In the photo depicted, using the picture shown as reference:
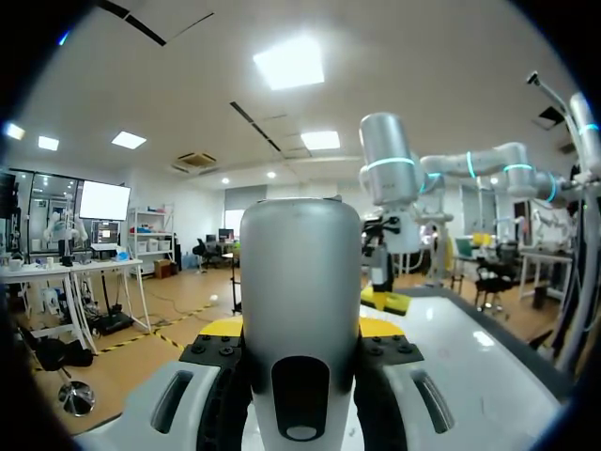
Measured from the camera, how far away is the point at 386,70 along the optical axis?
1.404m

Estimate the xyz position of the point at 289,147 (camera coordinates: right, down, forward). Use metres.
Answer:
(-0.296, -1.605, 3.544)

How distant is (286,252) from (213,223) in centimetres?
615.8

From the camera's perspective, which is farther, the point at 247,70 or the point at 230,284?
the point at 230,284

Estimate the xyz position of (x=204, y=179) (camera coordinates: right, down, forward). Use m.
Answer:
(-2.747, -1.427, 4.792)

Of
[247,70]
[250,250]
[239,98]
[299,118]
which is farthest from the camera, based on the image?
[299,118]

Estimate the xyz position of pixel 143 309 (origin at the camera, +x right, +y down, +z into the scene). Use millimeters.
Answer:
(-2121, 1011, 1812)

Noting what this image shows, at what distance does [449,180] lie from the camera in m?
4.279

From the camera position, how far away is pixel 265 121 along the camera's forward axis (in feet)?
8.356

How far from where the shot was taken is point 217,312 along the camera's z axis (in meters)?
2.201

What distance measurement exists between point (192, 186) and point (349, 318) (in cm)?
589.0

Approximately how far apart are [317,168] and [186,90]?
338.4 centimetres

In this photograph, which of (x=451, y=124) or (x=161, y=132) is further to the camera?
(x=161, y=132)

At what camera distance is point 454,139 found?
244.2cm

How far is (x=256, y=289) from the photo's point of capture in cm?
7.4

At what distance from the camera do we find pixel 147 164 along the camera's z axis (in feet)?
11.056

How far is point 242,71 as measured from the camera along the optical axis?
4.802 feet

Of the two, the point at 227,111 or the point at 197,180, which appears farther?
the point at 197,180

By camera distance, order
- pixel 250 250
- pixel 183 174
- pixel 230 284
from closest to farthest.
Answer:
1. pixel 250 250
2. pixel 230 284
3. pixel 183 174

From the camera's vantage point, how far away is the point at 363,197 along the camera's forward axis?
195.74 inches

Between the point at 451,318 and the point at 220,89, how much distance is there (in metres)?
2.657

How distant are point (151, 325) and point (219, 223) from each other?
180.16 inches

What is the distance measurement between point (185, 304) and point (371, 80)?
362.2 centimetres
